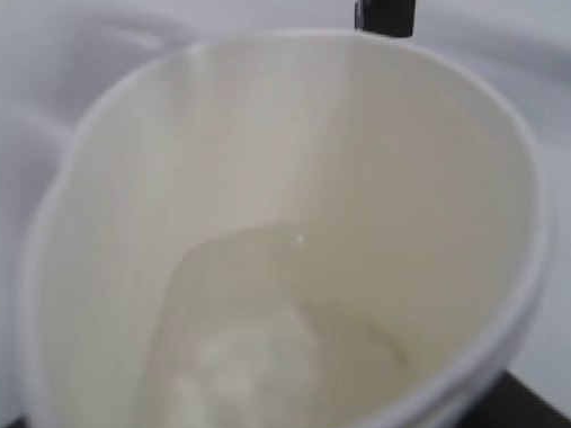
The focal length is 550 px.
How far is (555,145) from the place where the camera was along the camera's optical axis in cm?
24.7

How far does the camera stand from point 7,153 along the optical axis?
215 mm

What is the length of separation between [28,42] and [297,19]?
5.92 inches

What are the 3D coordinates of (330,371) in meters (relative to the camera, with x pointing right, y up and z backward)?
(0.011, -0.040, -0.143)

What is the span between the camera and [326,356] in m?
0.146

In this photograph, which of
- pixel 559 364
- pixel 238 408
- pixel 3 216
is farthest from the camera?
pixel 3 216

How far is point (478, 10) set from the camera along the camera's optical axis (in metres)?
0.361

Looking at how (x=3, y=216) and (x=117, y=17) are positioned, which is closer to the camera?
(x=3, y=216)

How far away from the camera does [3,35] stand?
286mm

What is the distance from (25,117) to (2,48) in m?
0.066

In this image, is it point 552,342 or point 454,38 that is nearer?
point 552,342

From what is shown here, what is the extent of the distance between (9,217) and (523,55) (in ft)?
0.905

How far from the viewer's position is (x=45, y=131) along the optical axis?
228 mm

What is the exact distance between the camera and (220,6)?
1.109 feet

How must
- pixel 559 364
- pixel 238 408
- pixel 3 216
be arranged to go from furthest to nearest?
pixel 3 216 > pixel 559 364 > pixel 238 408

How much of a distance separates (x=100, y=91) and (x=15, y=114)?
37 millimetres

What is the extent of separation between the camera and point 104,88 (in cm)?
25.6

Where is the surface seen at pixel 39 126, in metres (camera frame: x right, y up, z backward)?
(-0.101, 0.036, -0.230)

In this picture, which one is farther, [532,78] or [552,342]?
[532,78]

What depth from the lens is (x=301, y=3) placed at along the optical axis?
35.0 centimetres

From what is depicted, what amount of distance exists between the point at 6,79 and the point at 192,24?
10.6cm

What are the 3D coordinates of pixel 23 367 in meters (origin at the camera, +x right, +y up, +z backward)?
(-0.068, -0.040, -0.148)
